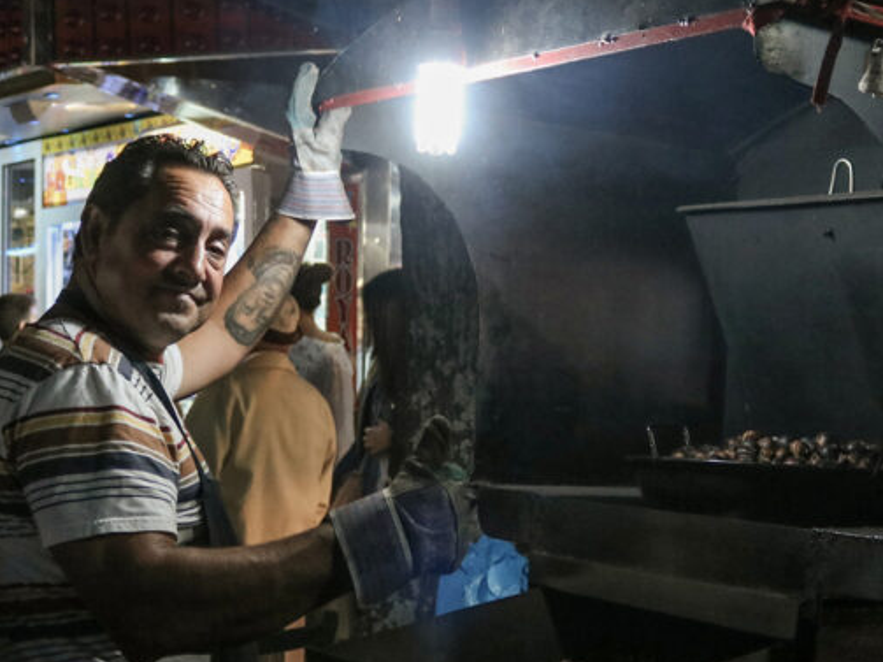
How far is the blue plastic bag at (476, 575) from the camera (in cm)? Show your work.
Edge pixels: (436, 588), (528, 565)
True size: about 34.6 cm
Size in pixels = sqrt((528 - 436)^2 + (588 - 565)^2) = 95 px
Focal length: about 1220 px
Distance = focal length * true size / size in pixels = 1220 * 34.6 / 95 = 444.3 cm
